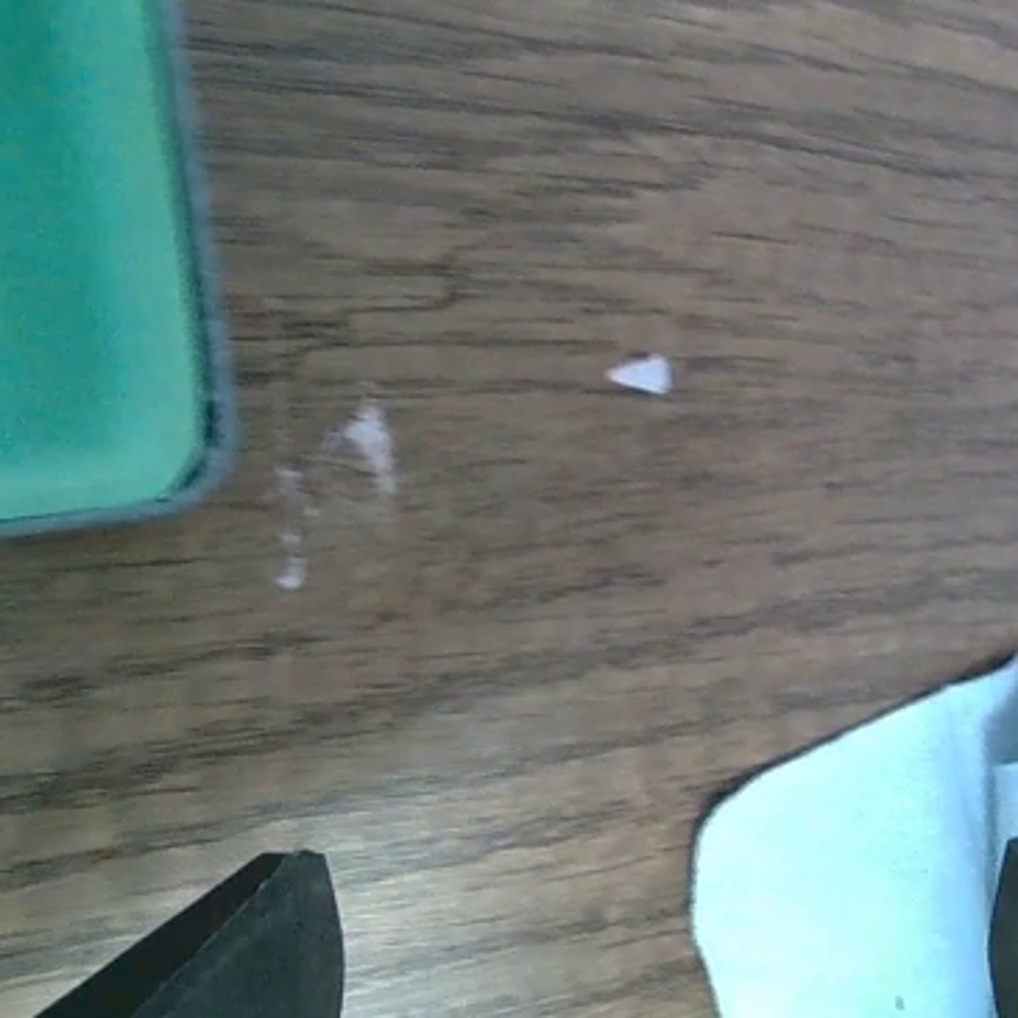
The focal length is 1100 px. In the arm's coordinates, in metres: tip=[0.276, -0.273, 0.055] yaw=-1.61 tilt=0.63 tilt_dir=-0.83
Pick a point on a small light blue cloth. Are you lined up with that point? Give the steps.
Small light blue cloth: at (846, 874)
Where the gripper would land if lowered straight down: (495, 792)
Offset right in the picture ≈ 0.054 m
Offset up in the picture ≈ -0.019 m
Picture right, in the arm's axes = (cos(yaw), sin(yaw)) = (cos(-1.61), sin(-1.61)) = (-0.039, -0.999)
Picture up, in the arm's axes = (-sin(yaw), cos(yaw)) = (0.999, -0.039)
Move = offset right · picture right + offset up · picture up = 0.054 · (-0.039, -0.999) + (-0.019) · (0.999, -0.039) = (-0.021, -0.053) m
New position = tip + move = (0.276, -0.273) + (-0.021, -0.053) = (0.255, -0.326) m
Length of the move = √((-0.021)² + (-0.053)²) = 0.057 m
Lined up (within 0.02 m)? 0.057 ≥ 0.02, so no
